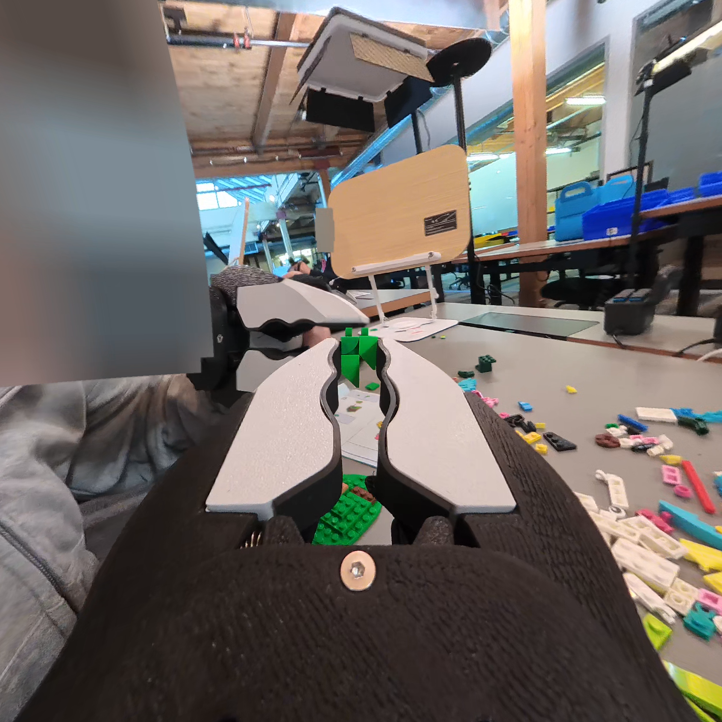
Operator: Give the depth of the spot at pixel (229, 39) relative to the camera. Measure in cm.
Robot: 273 cm.
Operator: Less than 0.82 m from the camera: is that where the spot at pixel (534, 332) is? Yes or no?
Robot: Yes.
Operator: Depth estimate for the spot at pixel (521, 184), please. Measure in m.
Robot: 2.60 m.
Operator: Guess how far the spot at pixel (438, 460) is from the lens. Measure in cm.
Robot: 7 cm.
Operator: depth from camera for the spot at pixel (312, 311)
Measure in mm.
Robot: 159 mm.
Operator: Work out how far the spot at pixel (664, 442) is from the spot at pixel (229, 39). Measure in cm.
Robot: 412 cm.
